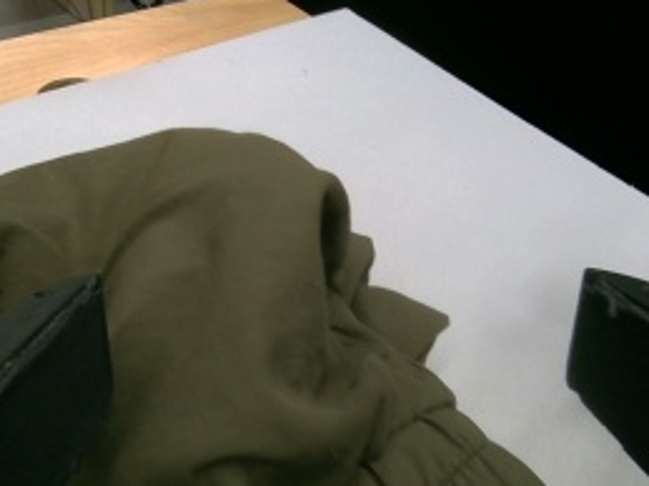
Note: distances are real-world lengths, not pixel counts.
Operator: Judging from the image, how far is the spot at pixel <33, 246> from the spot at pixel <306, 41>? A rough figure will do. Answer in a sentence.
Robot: The spot at pixel <33, 246> and the spot at pixel <306, 41> are 34 cm apart.
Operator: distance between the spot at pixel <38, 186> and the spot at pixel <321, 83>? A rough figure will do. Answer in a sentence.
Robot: Measured in 3D, the distance from the spot at pixel <38, 186> to the spot at pixel <321, 83> is 26 cm.
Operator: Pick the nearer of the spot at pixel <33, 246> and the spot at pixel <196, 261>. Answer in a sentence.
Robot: Depth-wise, of the spot at pixel <33, 246> and the spot at pixel <196, 261>, the nearer is the spot at pixel <196, 261>.
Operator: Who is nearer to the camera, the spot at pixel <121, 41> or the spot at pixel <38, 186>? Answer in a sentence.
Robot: Of the two, the spot at pixel <121, 41> and the spot at pixel <38, 186>, the one nearest the camera is the spot at pixel <38, 186>.
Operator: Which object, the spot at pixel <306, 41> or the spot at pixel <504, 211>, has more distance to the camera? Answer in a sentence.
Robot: Between the spot at pixel <306, 41> and the spot at pixel <504, 211>, the more distant from the lens is the spot at pixel <306, 41>.
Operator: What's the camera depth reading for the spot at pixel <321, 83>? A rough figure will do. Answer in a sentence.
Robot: Measured from the camera, the spot at pixel <321, 83> is 40 cm away.
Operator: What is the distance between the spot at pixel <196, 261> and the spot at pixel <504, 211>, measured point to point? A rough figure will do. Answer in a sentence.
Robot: The segment joining the spot at pixel <196, 261> and the spot at pixel <504, 211> has a length of 27 cm.
